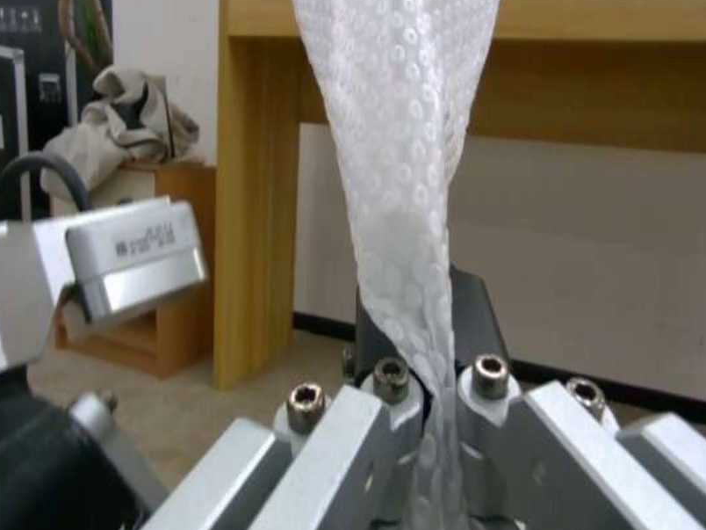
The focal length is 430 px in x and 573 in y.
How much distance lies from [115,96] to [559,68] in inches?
44.45

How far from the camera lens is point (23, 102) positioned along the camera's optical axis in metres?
1.729

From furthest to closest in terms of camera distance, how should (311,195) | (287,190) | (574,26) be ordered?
(311,195), (287,190), (574,26)

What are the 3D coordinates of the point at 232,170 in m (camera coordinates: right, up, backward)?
(-0.277, 0.164, -1.006)

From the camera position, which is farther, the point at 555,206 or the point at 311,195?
the point at 311,195

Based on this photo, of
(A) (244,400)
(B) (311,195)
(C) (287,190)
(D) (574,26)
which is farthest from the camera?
(B) (311,195)

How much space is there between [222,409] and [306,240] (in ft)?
2.055

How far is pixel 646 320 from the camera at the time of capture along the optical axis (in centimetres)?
123.2

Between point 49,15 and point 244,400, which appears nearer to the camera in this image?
point 244,400

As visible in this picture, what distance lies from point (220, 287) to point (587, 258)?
42.10 inches

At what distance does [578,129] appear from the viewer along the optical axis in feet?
3.716

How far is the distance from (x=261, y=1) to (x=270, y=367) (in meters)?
0.728

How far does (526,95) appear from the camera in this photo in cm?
115.8

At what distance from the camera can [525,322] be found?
1.361 m

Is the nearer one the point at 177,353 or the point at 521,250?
the point at 177,353

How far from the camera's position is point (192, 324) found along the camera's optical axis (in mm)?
1154

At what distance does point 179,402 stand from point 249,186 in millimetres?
423

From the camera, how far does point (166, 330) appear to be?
1081 millimetres

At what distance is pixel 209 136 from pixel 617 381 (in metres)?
1.445

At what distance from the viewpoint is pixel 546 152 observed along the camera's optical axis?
51.42 inches

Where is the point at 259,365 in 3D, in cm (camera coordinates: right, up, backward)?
(-26.3, -21.4, -122.9)

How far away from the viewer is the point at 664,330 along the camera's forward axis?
1216 millimetres

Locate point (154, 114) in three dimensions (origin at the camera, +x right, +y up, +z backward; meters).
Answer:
(-0.463, 0.264, -1.027)
